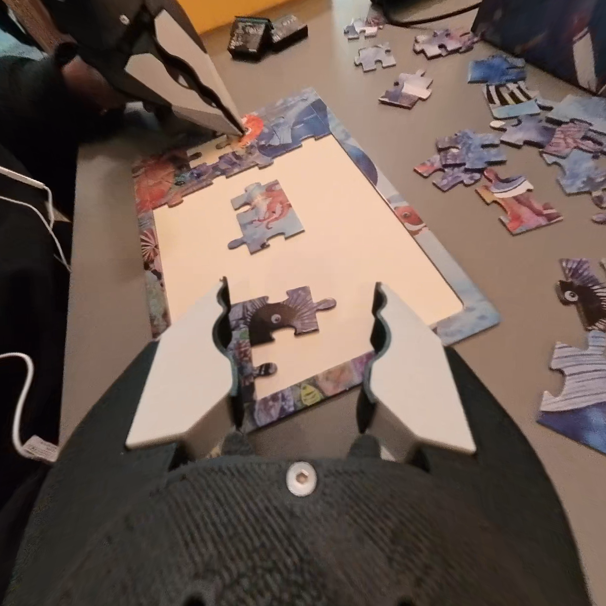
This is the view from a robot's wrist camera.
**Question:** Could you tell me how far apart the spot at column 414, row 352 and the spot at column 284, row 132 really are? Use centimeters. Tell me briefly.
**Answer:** That's roughly 26.3 centimeters.

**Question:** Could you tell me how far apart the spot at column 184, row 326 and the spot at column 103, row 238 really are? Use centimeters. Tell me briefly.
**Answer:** That's roughly 21.4 centimeters.

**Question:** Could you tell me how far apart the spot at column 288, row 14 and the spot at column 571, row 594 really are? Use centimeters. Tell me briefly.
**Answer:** That's roughly 56.7 centimeters.

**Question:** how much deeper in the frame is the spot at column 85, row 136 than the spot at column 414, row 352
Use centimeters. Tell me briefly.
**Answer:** 23.6 centimeters more distance.

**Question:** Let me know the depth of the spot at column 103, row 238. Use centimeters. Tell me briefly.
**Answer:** The depth is 24.0 centimeters.

